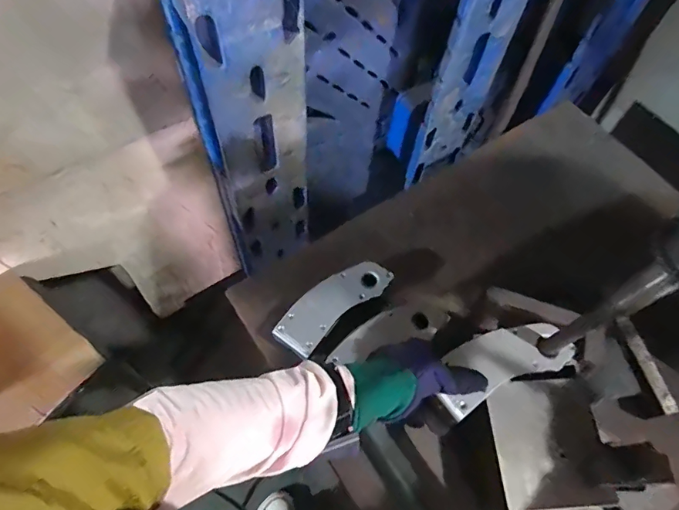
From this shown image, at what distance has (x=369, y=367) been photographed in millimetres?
463

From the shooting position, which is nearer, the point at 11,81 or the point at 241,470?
the point at 241,470

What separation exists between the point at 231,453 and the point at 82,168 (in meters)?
0.620

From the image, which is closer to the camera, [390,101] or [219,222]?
[390,101]

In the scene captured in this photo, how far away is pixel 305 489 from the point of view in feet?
4.150

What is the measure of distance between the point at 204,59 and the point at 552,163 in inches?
23.66

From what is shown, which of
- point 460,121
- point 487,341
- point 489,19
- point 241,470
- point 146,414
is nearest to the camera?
point 146,414

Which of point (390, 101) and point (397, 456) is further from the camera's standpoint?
point (390, 101)

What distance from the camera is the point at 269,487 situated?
1250mm

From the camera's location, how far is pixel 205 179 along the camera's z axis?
3.255ft

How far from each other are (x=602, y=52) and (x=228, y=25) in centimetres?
94.1

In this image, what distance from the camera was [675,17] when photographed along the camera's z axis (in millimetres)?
1107

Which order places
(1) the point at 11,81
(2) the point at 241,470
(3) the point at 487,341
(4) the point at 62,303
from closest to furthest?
(2) the point at 241,470 → (3) the point at 487,341 → (1) the point at 11,81 → (4) the point at 62,303

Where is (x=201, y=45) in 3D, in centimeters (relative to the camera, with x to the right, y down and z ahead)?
(-16.2, -24.5, 53.1)

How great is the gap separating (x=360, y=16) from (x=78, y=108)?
1.561 feet

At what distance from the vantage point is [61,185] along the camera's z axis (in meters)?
0.775

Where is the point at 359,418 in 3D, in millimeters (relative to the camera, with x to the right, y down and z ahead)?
(19, 161, 444)

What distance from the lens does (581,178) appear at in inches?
30.58

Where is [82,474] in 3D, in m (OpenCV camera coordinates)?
(-0.153, 0.130, 0.270)

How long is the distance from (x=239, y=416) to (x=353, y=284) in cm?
30.4

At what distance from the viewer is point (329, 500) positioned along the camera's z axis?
4.076ft

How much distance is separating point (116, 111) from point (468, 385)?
2.136 feet

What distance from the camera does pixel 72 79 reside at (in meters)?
0.643
